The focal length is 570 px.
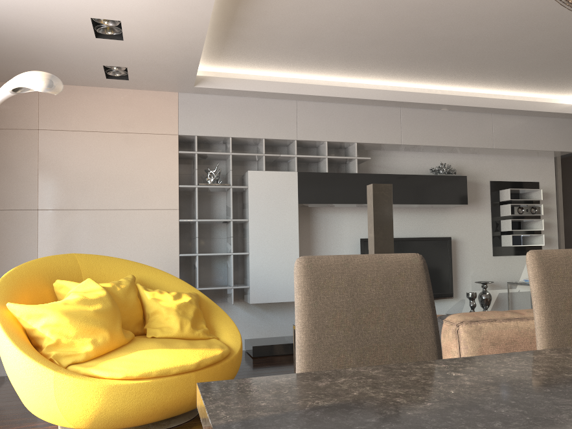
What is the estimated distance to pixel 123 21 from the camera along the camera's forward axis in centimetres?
386

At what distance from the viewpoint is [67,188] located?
523 centimetres

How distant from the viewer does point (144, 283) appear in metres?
4.18

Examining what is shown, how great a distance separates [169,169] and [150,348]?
7.79ft

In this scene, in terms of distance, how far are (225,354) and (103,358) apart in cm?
70

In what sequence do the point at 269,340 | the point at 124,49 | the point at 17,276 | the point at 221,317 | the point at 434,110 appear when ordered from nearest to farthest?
the point at 17,276 → the point at 221,317 → the point at 124,49 → the point at 269,340 → the point at 434,110

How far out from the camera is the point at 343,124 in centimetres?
584

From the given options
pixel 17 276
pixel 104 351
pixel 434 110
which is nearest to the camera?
pixel 104 351

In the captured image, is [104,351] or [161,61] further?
[161,61]

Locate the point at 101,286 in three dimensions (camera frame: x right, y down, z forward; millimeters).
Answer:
(-1122, 441, 3652)

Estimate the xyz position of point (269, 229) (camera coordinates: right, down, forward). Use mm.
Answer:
(-152, 145, 5594)

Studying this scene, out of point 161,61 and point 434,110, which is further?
point 434,110

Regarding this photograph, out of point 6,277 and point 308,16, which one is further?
point 308,16

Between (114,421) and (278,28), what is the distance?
9.67 feet

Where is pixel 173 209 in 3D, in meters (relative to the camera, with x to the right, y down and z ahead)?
(-1.02, -0.05, 5.42)

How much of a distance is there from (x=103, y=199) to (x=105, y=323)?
85.4 inches

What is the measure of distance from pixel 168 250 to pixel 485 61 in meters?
3.39

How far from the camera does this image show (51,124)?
5242 millimetres

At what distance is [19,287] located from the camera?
3.47m

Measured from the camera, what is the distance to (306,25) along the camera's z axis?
433 cm

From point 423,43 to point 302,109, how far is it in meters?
1.51

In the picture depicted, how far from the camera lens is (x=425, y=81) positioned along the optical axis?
5.71 meters

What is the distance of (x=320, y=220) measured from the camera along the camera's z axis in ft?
20.1
